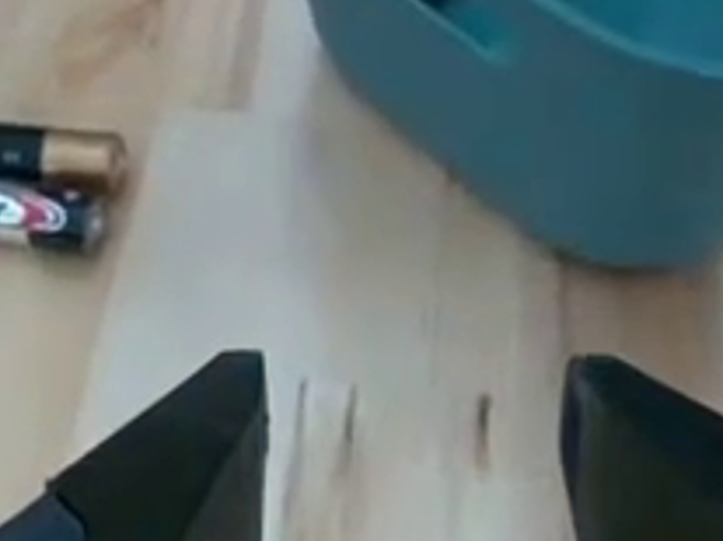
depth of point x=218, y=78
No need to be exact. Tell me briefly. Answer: The z-distance from the camera to point x=218, y=78 is 279 millimeters.
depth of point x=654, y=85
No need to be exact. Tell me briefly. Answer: The z-distance from the camera to point x=654, y=85 is 181 millimeters.
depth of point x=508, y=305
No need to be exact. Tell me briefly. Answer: The z-distance from the camera to point x=508, y=305 is 243 millimeters.
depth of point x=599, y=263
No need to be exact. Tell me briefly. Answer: The z-distance from the camera to point x=599, y=263 is 249 millimeters.
